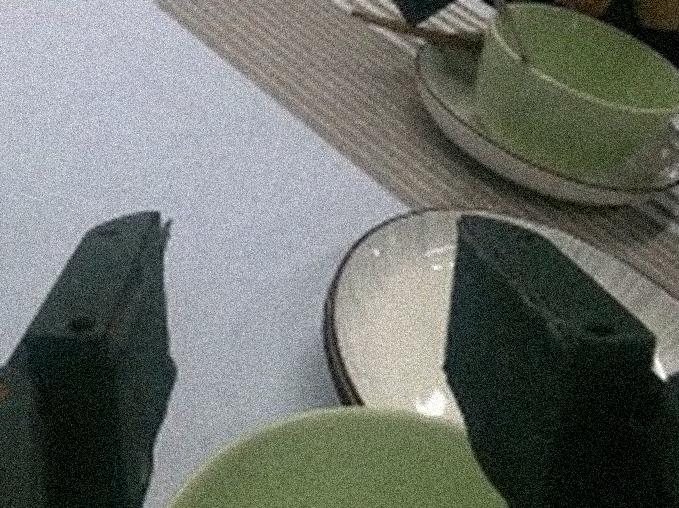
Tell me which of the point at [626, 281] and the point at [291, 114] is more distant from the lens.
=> the point at [291, 114]
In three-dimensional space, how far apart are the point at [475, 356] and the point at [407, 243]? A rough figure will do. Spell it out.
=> twenty-three centimetres
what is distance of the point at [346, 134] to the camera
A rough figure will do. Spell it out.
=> forty-five centimetres
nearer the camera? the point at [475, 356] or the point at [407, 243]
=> the point at [475, 356]
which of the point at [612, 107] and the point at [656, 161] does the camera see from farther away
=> the point at [656, 161]
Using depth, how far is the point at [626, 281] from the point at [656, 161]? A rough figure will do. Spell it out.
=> fifteen centimetres
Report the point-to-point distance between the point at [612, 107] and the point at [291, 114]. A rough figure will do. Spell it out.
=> eighteen centimetres
